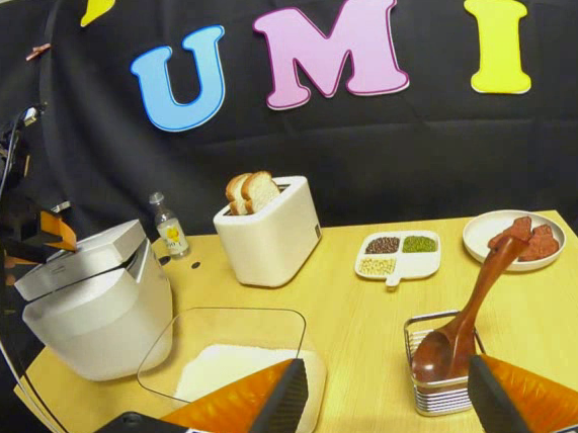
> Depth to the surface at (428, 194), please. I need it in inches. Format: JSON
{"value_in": 30}
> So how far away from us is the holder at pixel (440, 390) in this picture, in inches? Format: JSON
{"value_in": 9}
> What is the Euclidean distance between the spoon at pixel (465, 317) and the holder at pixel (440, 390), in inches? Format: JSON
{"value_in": 3}
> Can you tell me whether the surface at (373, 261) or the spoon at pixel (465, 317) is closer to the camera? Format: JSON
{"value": "spoon at pixel (465, 317)"}
